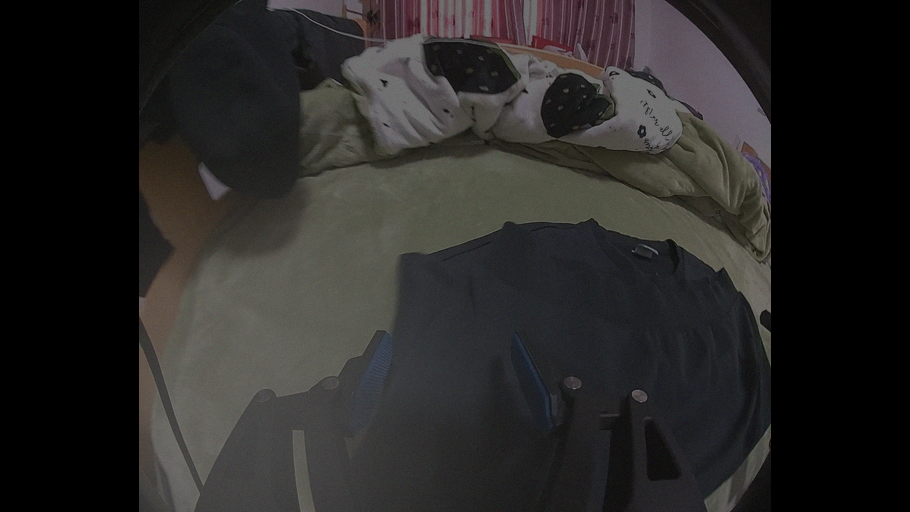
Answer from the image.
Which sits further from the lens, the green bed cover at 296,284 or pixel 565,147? Pixel 565,147
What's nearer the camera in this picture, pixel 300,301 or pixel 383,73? Pixel 300,301
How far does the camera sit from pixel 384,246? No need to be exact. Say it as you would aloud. Ten inches
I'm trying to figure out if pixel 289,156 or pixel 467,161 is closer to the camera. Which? Pixel 289,156
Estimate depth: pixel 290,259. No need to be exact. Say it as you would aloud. Nine inches
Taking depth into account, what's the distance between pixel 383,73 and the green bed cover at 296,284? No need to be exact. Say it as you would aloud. Fifteen inches
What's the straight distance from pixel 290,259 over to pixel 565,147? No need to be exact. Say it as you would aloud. Nineteen inches
